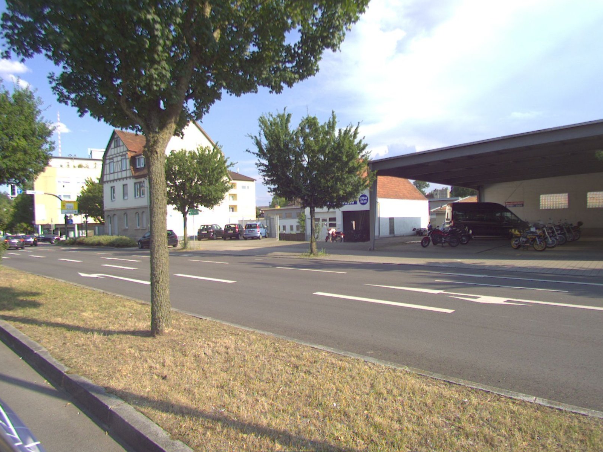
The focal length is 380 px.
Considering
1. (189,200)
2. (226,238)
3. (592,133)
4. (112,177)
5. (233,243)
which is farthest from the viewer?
(112,177)

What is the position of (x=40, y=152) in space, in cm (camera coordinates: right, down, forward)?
(-804, -220, 1155)

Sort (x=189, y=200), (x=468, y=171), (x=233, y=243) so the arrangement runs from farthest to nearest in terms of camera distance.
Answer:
(x=233, y=243)
(x=189, y=200)
(x=468, y=171)

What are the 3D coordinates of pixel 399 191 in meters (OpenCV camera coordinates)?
(9.68, -3.27, 37.18)

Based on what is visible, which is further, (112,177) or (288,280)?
(112,177)

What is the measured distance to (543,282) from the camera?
9.46 m

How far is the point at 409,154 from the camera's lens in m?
19.0

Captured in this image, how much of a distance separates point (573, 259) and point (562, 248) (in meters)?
5.76

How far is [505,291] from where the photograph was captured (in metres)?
8.25

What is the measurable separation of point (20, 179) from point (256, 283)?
7.91m

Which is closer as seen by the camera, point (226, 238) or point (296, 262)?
point (296, 262)

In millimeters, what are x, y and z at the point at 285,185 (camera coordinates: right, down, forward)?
(-848, -2070, 19626)

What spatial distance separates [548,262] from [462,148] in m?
6.27

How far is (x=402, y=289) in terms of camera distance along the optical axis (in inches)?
348

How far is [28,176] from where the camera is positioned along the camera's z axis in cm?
1190

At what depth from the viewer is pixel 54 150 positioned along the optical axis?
1272 centimetres

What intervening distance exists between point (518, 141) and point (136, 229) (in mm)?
34580

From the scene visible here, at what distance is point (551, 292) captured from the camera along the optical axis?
26.5 feet

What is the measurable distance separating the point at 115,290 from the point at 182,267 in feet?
20.0

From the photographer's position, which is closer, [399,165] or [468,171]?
[399,165]

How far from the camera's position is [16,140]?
35.0 feet

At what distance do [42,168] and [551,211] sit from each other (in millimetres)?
35532

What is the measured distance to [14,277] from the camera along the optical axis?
11420mm
